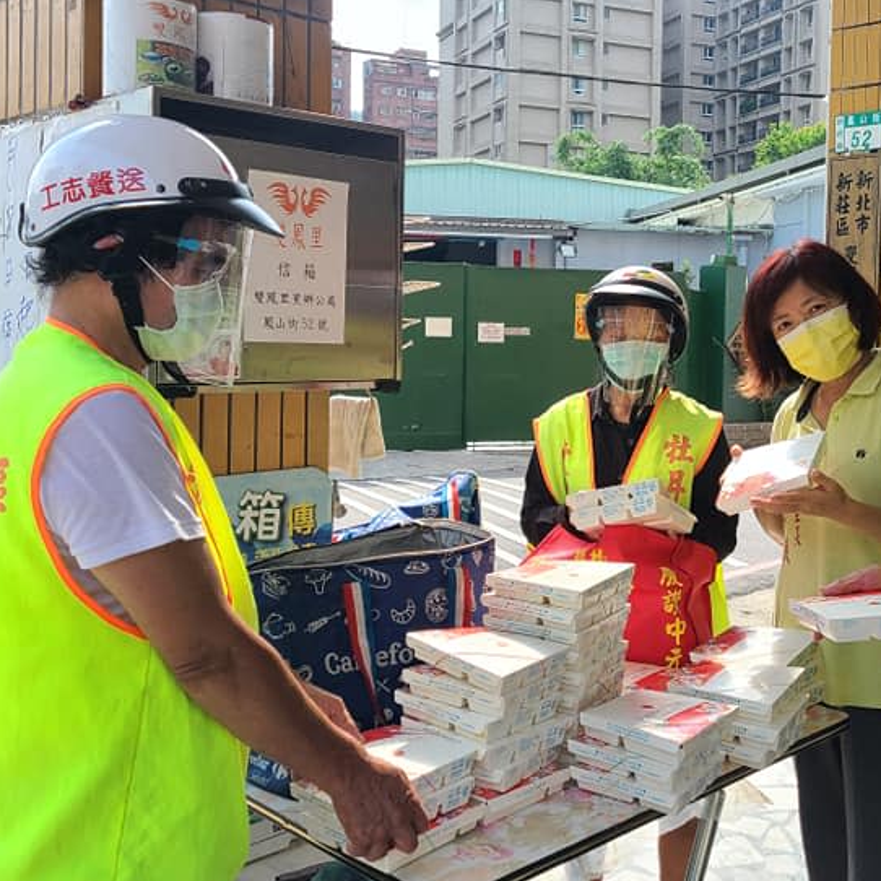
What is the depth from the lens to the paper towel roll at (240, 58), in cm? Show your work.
Edges: (236, 13), (236, 101)
Physical size across the line of sight ≈ 20.8 cm
Apparent size = 101 - 13 = 88 px
Focal length ≈ 1050 px
Distance = focal length · physical size / apparent size = 1050 · 20.8 / 88 = 248.2 cm
